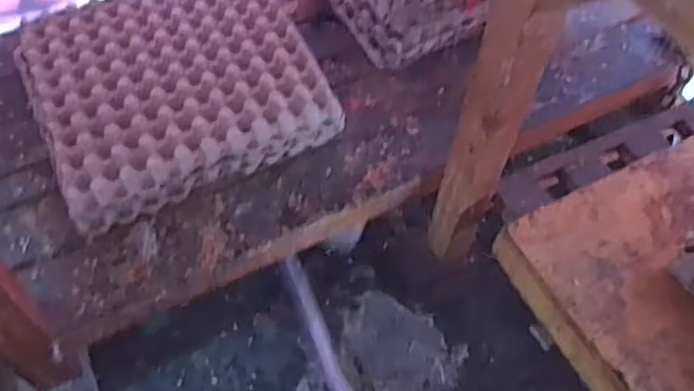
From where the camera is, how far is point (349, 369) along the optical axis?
2.594 ft

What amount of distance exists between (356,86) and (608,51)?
1.141 ft

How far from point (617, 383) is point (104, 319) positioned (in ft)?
1.70

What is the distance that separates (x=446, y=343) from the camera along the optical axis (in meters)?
0.83

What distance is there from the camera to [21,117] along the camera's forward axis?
0.76 metres

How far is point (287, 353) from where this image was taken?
0.81 m

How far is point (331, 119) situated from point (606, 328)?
360 mm

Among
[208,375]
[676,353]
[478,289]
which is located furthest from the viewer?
[478,289]

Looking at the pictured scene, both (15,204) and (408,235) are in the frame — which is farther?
(408,235)

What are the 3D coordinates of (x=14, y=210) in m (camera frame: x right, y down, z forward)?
(-0.380, 0.017, 0.695)

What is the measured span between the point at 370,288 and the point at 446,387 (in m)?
0.16

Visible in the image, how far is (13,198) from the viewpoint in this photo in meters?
0.70

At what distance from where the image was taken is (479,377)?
2.641ft

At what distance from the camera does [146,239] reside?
0.67m

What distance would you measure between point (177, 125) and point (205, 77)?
78mm

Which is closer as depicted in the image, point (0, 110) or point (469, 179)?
point (469, 179)

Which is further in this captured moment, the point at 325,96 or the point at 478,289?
the point at 478,289

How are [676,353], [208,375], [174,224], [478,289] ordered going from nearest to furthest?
[676,353] → [174,224] → [208,375] → [478,289]

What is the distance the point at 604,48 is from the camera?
2.837 feet

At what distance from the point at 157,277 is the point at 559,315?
424 mm

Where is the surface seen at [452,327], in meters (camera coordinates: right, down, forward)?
(0.138, 0.176, 0.839)

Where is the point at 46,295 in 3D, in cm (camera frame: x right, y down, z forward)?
(-31.2, 10.4, 63.4)

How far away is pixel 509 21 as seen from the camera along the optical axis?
507mm
